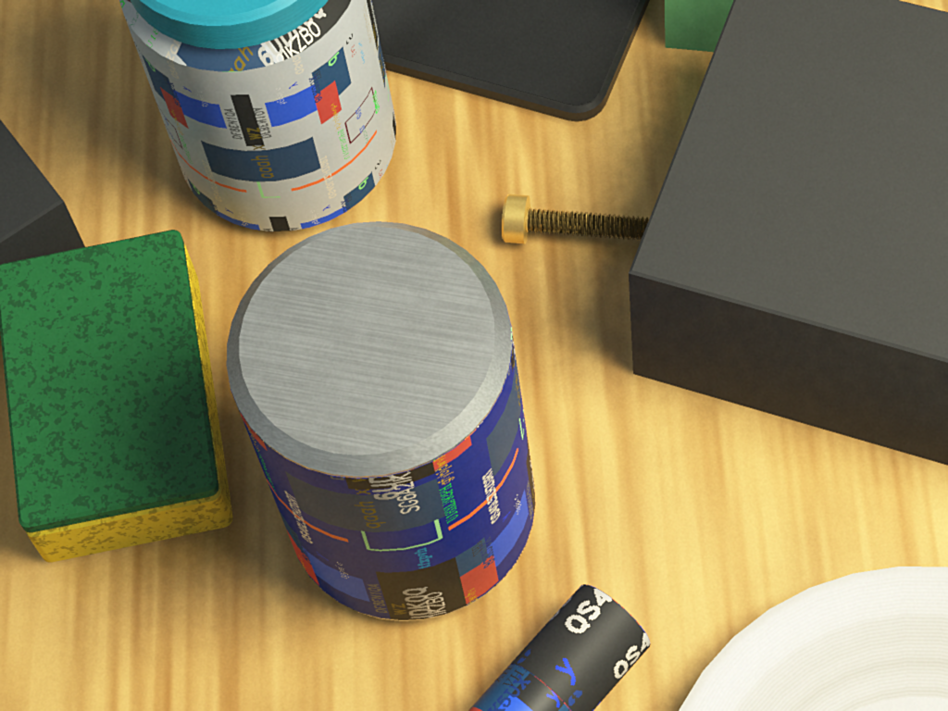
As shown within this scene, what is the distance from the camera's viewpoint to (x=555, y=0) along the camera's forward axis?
0.752 m

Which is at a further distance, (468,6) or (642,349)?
(468,6)

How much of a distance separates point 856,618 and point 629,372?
0.108 meters

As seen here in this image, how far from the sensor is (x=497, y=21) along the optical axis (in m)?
0.750

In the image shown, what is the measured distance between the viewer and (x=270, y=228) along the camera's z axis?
2.364ft

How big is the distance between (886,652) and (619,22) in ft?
0.755

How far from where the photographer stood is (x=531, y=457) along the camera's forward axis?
68.5 cm

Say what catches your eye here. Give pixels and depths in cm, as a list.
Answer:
- sponge [111,397]: 67.3 cm
- can [387,417]: 57.3 cm

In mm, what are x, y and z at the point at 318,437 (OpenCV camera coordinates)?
(-39, 21, 572)

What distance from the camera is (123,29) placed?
2.530 feet

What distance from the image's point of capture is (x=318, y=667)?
0.660 metres

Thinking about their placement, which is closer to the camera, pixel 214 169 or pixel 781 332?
pixel 781 332

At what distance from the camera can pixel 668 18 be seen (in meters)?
0.734

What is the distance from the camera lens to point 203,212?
0.735 meters

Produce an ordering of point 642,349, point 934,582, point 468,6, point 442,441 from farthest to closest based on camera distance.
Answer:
point 468,6 > point 642,349 > point 934,582 > point 442,441

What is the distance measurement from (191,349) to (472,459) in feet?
0.419

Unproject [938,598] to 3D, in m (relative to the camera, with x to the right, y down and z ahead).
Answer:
(0.130, 0.068, 0.636)

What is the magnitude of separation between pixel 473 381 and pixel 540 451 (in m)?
0.115
